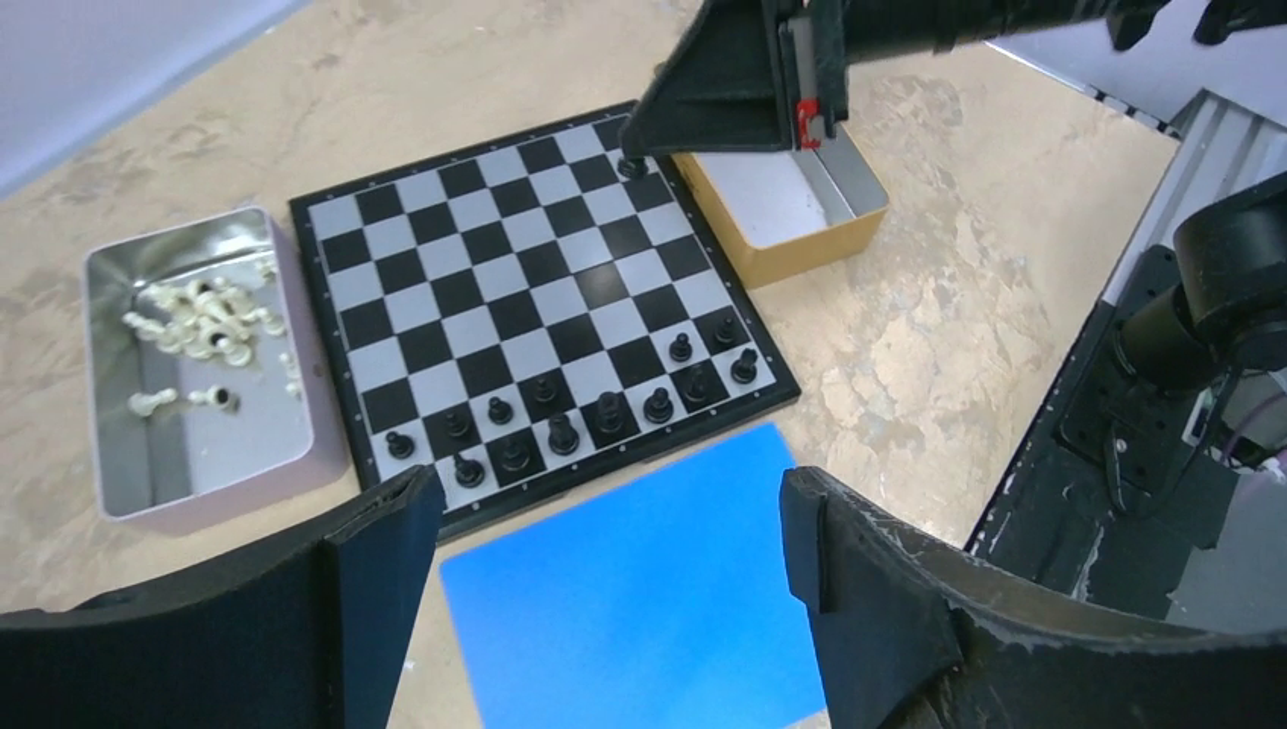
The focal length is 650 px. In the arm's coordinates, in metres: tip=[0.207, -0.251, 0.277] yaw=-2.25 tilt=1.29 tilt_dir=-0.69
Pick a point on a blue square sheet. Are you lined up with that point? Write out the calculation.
Blue square sheet: at (632, 621)
Where the gripper would land if it went straight down: (627, 612)
Error right in the image ≈ 0.003 m
Error up in the image ≈ -0.005 m
Image right, in the arm's axes = (cos(yaw), sin(yaw)) = (cos(-2.25), sin(-2.25)) = (-0.628, -0.778)
Image up, in the arm's axes = (-sin(yaw), cos(yaw)) = (0.778, -0.628)
Move = error right × image right + error up × image up = 0.003 × (-0.628, -0.778) + (-0.005) × (0.778, -0.628) = (-0.006, 0.001) m
New position = tip + move = (0.207, -0.251) + (-0.006, 0.001) = (0.201, -0.250) m
Distance to move = √((-0.006)² + 0.001²) = 0.006 m
Lined up (within 0.02 m)? 0.006 < 0.02, so yes
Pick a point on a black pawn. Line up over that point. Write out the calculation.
Black pawn: at (399, 441)
Where the gripper would land if it went straight down: (627, 612)
Error right in the image ≈ -0.139 m
Error up in the image ≈ 0.094 m
Image right, in the arm's axes = (cos(yaw), sin(yaw)) = (cos(-2.25), sin(-2.25)) = (-0.628, -0.778)
Image up, in the arm's axes = (-sin(yaw), cos(yaw)) = (0.778, -0.628)
Move = error right × image right + error up × image up = -0.139 × (-0.628, -0.778) + 0.094 × (0.778, -0.628) = (0.160, 0.049) m
New position = tip + move = (0.207, -0.251) + (0.160, 0.049) = (0.367, -0.202) m
Distance to move = √(0.160² + 0.049²) = 0.167 m
Lined up before the move (within 0.02 m)? 0.167 ≥ 0.02, so no
